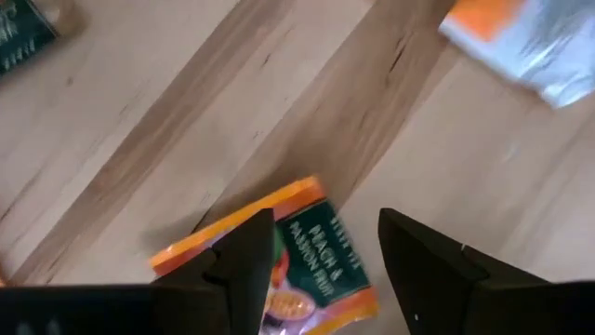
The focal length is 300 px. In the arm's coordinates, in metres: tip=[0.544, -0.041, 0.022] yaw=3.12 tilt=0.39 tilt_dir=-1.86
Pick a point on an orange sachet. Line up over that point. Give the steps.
Orange sachet: pixel (299, 253)
Going straight down, the gripper lands at: (323, 215)
Offset right in the picture ~ -0.010 m
Offset up in the picture ~ -0.016 m
Picture right, in the arm's axes = (cos(yaw), sin(yaw)) = (cos(3.12), sin(3.12)) = (-1.000, 0.022)
Picture up, in the arm's axes = (-sin(yaw), cos(yaw)) = (-0.022, -1.000)
Move = offset right * picture right + offset up * picture up = -0.010 * (-1.000, 0.022) + (-0.016) * (-0.022, -1.000) = (0.010, 0.016) m
Target = tip + move = (0.544, -0.041) + (0.010, 0.016) = (0.554, -0.025) m
Length of the move = sqrt(0.010**2 + 0.016**2) = 0.019 m
Lined up before the move (within 0.02 m)? 0.019 < 0.02, so yes
